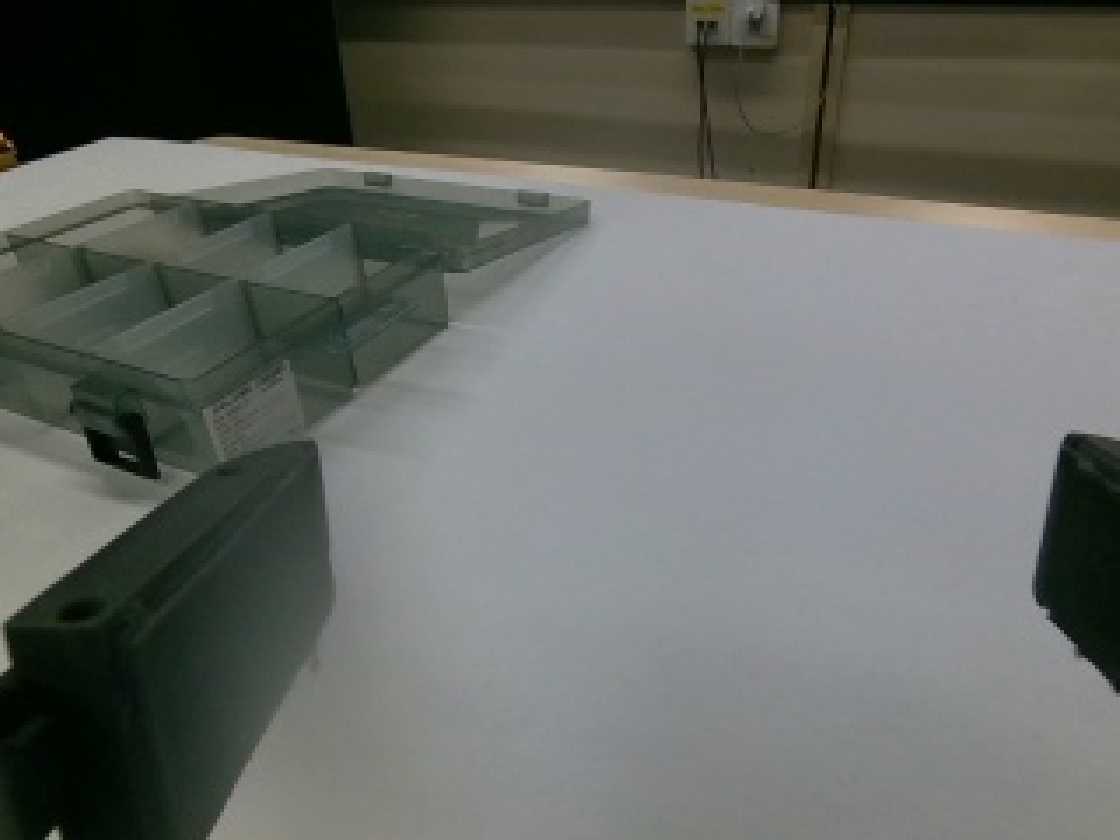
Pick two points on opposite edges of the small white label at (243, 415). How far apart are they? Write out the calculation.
Real size ≈ 3.2 cm
Opposite edges: (207, 429), (296, 396)
Apparent size = √((296 - 207)² + (429 - 396)²) = 95 px
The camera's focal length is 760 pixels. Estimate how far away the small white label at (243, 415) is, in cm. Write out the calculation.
Distance from the camera = focal length · real size / apparent size = 760 · 3.2 / 95 = 25.6 cm
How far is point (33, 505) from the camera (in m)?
0.242
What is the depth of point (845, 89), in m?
1.429
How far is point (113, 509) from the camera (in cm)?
23.9
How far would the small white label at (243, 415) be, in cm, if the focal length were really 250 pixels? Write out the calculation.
Distance from the camera = focal length · real size / apparent size = 250 · 3.2 / 95 = 8.4 cm
